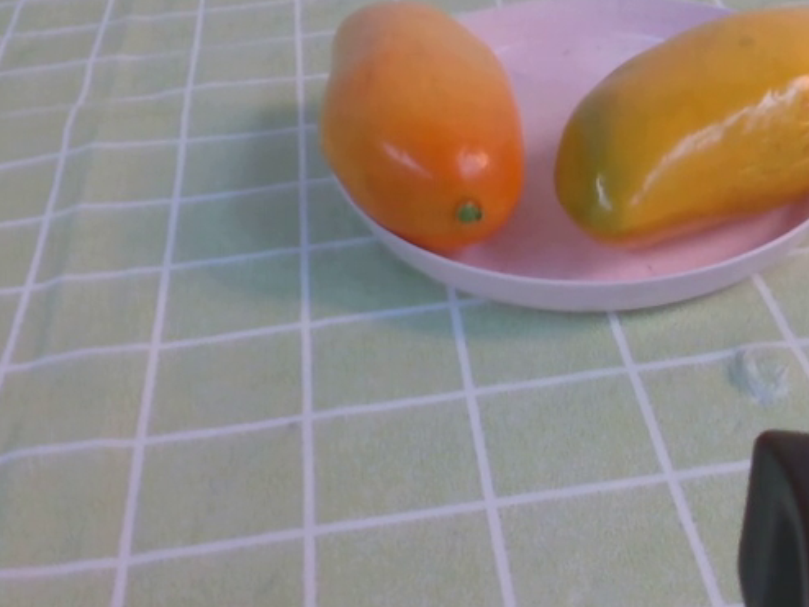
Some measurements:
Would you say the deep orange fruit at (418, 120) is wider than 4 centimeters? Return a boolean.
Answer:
true
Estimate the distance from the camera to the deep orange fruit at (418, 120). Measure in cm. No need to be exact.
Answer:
~29 centimeters
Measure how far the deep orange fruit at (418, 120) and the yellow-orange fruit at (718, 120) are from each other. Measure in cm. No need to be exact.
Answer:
~9 centimeters
